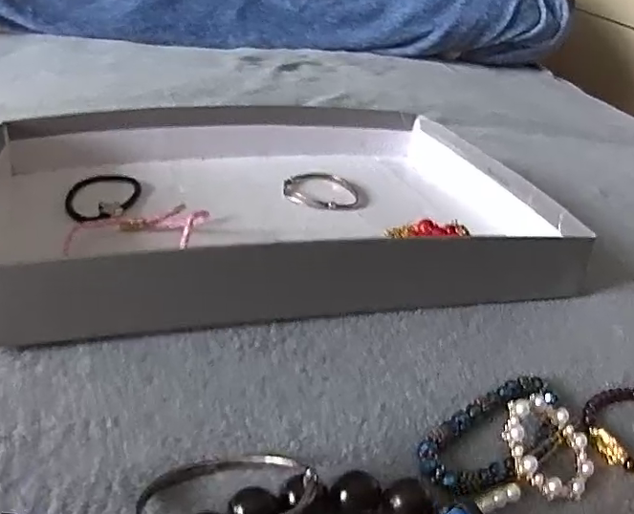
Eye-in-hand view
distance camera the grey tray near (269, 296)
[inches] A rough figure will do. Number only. 9
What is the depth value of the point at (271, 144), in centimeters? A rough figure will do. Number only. 39
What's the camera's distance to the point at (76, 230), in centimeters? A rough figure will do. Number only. 27
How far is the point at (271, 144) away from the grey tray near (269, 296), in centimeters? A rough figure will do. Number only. 19
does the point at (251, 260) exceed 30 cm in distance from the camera No.
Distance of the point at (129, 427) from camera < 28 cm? Yes.
